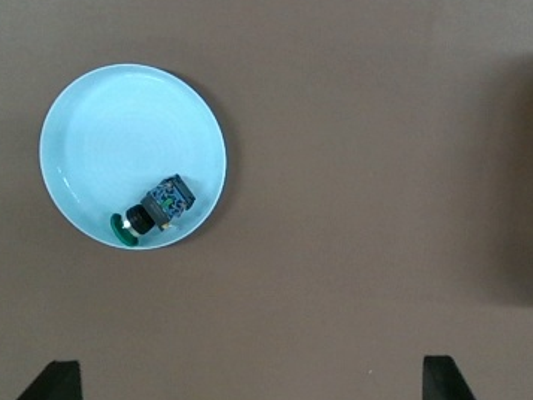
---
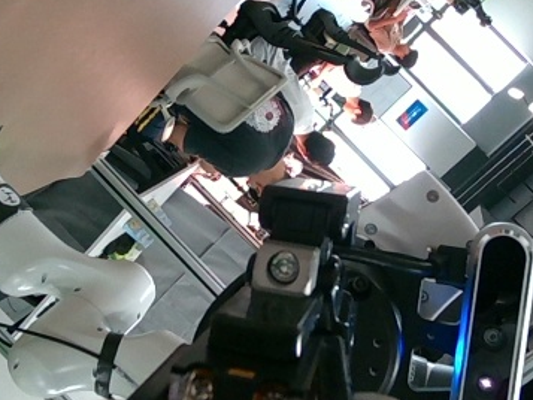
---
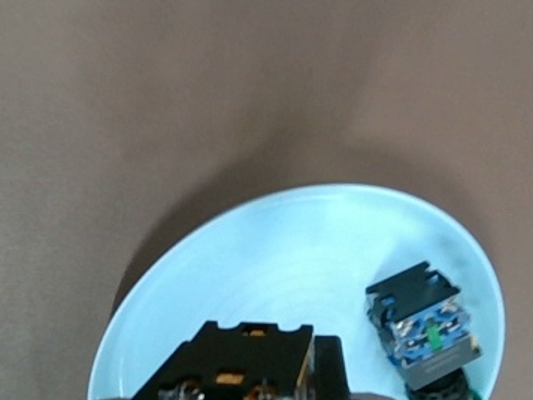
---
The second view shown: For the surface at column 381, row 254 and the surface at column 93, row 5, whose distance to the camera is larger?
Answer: surface at column 93, row 5
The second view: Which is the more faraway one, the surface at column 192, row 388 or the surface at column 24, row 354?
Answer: surface at column 24, row 354
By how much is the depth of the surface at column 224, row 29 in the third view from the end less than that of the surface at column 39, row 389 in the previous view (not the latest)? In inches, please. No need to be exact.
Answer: 13
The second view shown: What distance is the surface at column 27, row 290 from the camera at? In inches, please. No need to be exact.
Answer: 36
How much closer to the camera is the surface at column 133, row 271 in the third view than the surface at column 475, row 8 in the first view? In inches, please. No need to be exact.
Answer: 11
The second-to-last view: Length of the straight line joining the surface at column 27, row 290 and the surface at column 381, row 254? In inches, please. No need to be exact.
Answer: 31
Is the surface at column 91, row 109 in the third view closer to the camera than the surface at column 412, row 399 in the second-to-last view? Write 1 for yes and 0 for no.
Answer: 1
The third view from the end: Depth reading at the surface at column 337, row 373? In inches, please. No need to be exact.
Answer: 25
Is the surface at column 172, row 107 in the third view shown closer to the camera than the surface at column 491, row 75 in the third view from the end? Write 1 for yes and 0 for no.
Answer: 1
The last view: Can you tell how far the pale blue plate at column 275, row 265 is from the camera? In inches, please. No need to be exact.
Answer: 10
